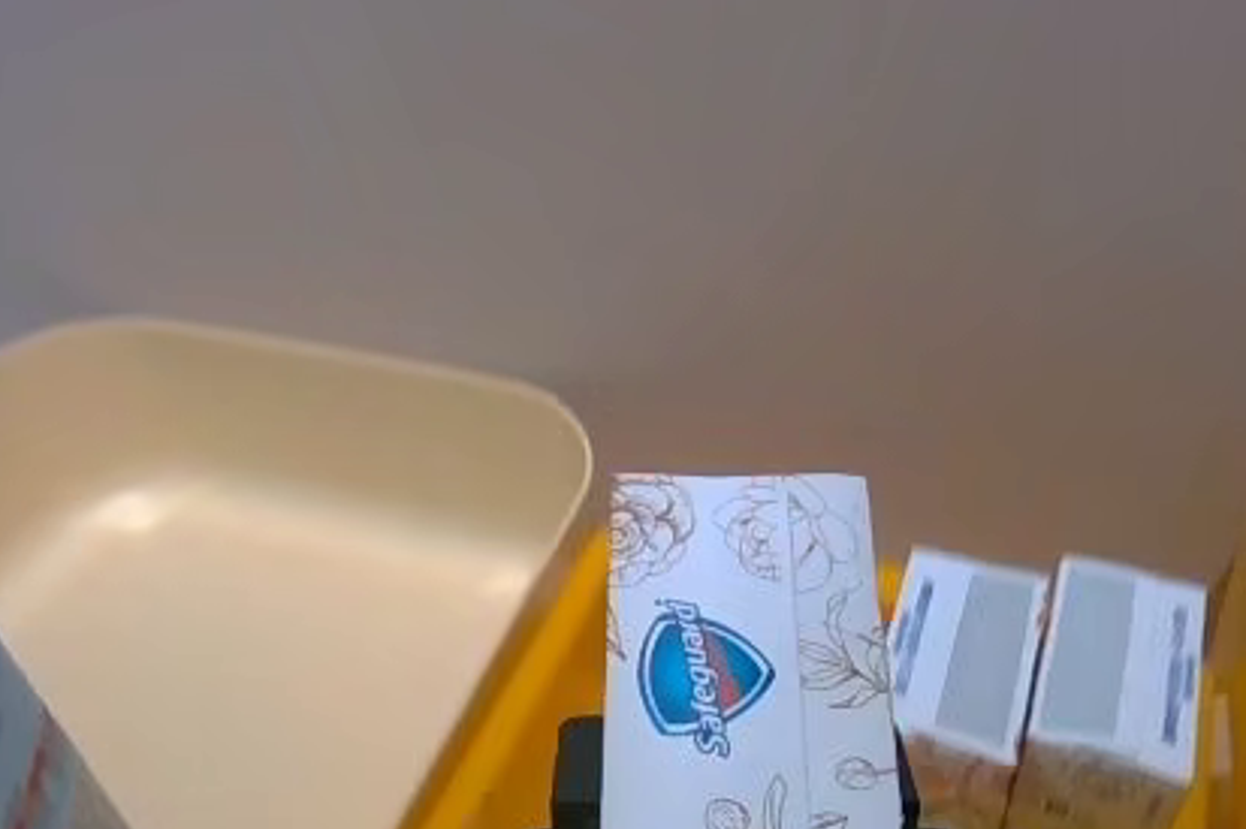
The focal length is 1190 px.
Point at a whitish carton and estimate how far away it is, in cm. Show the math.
Position in the image: (749, 718)
Opposite edges: (604, 744), (897, 744)
Size in the image = 897 - 604 = 293 px
Real size ≈ 3.6 cm
Depth = focal length × real size / size in the image = 1190 × 3.6 / 293 = 14.6 cm
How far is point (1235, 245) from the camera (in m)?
0.306
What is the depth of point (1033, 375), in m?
0.350
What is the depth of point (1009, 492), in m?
0.380
